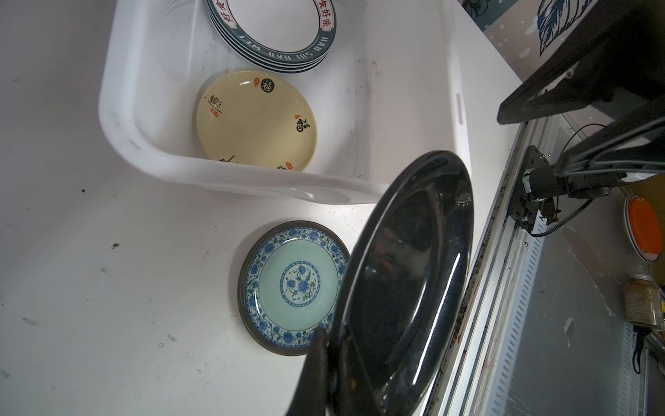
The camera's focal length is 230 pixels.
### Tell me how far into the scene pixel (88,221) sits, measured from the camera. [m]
0.243 m.

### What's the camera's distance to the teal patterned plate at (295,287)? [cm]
30.6 cm.

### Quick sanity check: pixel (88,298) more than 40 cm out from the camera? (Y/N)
N.

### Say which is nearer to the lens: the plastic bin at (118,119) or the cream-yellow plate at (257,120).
The plastic bin.

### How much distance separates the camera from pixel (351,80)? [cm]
39.5 cm.

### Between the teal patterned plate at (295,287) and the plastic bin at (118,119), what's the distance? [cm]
23.8 cm.

